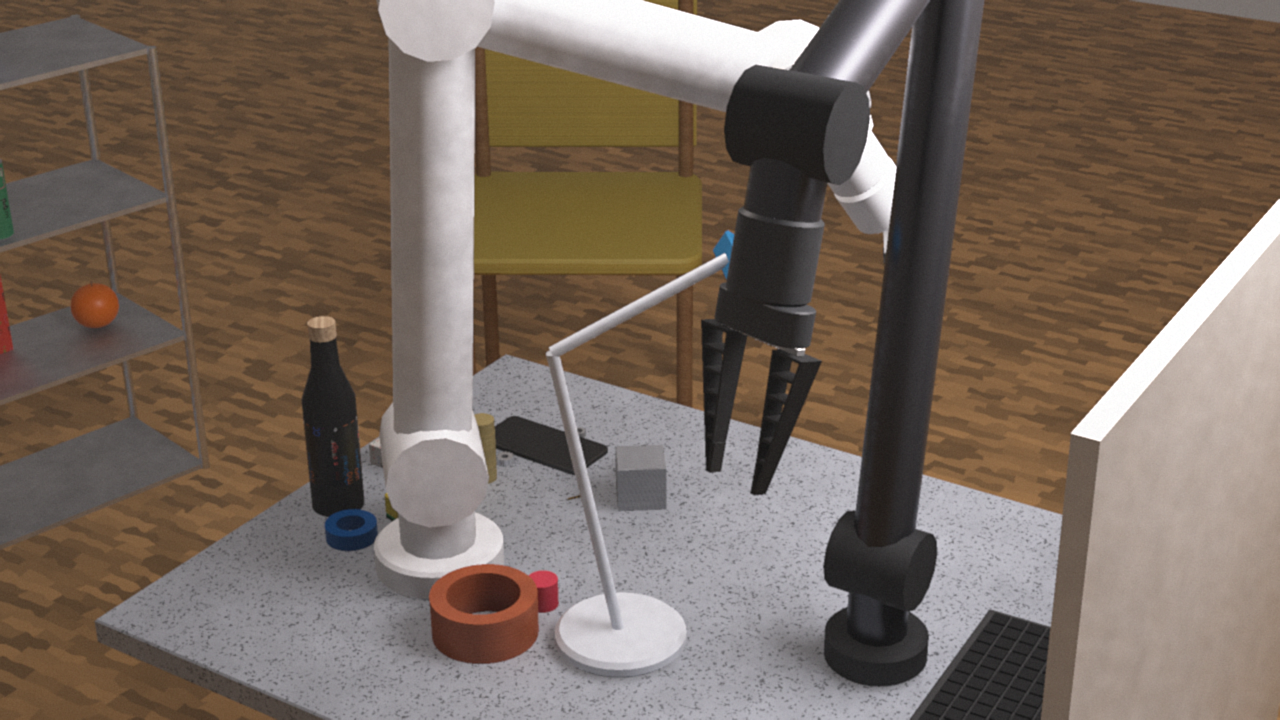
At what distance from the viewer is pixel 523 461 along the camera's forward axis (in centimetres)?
227.6

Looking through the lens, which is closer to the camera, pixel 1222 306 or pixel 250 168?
pixel 1222 306

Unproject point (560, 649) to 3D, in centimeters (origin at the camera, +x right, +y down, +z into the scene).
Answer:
(-8.0, 29.0, 191.4)

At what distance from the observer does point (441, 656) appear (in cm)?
192.5

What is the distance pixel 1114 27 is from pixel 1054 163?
1.239m

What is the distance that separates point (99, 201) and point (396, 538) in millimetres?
1465

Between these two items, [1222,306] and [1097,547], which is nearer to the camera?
[1097,547]

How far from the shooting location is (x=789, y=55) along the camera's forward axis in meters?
1.816

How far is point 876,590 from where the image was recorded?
183.2 cm

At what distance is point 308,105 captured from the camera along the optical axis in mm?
5353

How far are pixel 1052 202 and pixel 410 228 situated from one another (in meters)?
3.069

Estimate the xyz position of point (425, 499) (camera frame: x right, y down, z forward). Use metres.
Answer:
(-0.221, 0.144, 1.967)

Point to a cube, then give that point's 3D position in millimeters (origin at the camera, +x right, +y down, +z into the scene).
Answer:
(640, 477), at (1, 132, 2153)

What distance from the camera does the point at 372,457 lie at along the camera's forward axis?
2.267 metres

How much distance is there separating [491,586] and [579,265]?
1.318 meters

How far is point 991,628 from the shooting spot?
193.0cm

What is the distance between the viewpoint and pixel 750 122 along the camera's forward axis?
4.730 ft

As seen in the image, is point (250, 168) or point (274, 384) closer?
point (274, 384)
